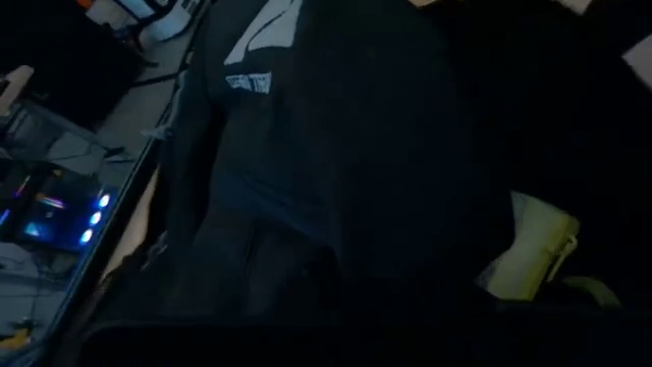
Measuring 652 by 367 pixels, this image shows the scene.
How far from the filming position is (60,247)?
75.48 inches

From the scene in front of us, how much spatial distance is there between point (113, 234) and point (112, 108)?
3386 millimetres

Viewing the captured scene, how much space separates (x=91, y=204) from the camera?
2.032 meters

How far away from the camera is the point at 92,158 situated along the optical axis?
7.385ft

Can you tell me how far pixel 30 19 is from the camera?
2.465 m

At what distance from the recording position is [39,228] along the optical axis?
1.850 m

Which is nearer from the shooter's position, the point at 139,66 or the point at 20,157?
the point at 20,157

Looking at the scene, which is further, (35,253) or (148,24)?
(148,24)

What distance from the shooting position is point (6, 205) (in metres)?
1.850

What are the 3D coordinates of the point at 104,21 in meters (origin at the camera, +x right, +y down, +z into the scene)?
(-2.346, -1.726, 3.415)

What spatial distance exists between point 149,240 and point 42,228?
208.3 centimetres

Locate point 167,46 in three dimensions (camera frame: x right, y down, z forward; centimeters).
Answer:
(-161.4, -140.8, 328.2)

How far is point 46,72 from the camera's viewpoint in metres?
2.551

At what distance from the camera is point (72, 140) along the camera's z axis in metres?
2.188

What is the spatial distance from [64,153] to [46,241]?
58.9 centimetres

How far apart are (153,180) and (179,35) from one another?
3448 mm

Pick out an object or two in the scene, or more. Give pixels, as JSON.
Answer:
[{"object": "logo", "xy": [267, 25]}]
